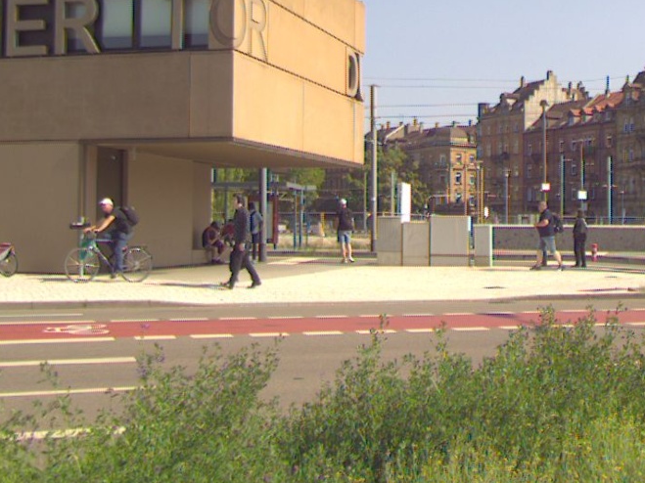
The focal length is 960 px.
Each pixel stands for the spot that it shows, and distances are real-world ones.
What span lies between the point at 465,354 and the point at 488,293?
7972 mm

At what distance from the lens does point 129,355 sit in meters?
10.1

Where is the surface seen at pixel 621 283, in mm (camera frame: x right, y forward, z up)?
(6081, 19138, -820)

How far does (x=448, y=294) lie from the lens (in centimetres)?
1753

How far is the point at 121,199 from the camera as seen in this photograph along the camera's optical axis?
76.8 ft

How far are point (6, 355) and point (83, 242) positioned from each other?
34.0 ft

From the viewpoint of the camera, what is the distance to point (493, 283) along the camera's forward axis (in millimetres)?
19742

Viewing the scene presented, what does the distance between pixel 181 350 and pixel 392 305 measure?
531 centimetres

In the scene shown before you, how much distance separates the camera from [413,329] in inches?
479

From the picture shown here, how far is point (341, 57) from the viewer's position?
2737 cm

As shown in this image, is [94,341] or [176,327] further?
[176,327]

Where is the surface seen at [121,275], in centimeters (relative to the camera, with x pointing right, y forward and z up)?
(-396, 1998, -63)

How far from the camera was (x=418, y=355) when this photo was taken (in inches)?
397

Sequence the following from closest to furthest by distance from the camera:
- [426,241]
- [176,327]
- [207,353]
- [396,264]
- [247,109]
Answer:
[207,353]
[176,327]
[247,109]
[396,264]
[426,241]

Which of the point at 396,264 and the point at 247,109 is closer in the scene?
the point at 247,109

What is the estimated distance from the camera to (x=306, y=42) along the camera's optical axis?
2471 centimetres

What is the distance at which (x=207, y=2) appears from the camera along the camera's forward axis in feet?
67.3

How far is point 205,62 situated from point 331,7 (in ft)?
22.7

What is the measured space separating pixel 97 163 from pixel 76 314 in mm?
9935

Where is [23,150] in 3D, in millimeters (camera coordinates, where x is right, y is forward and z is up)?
(-6519, 22042, 1961)

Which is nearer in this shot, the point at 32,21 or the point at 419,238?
the point at 32,21

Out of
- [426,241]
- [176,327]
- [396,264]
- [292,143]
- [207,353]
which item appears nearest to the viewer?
[207,353]

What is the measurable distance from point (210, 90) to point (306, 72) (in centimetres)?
489
